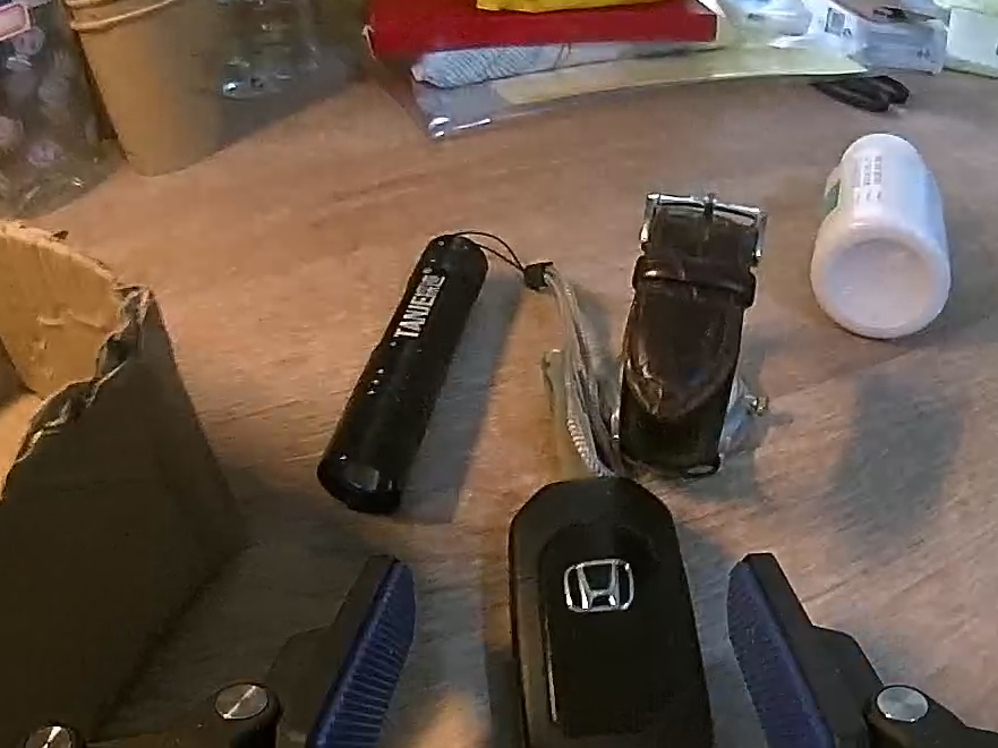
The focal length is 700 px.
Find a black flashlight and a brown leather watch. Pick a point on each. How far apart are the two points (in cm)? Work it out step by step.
Black flashlight: pixel (411, 367), depth ≈ 16.8 cm
Brown leather watch: pixel (681, 333), depth ≈ 12.1 cm
Difference across the image ≈ 5.8 cm
Depth difference = 16.8 - 12.1 = 4.7 cm
Straight-line distance = sqrt(difference across the image^2 + depth difference^2) = sqrt(5.8^2 + 4.7^2) = 7.5 cm
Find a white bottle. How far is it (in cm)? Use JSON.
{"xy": [880, 254], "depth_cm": 18.2}
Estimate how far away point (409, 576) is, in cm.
11.2
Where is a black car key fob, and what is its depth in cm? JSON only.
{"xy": [604, 640], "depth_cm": 12.3}
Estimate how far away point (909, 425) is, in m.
0.180
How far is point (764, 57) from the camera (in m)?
0.345
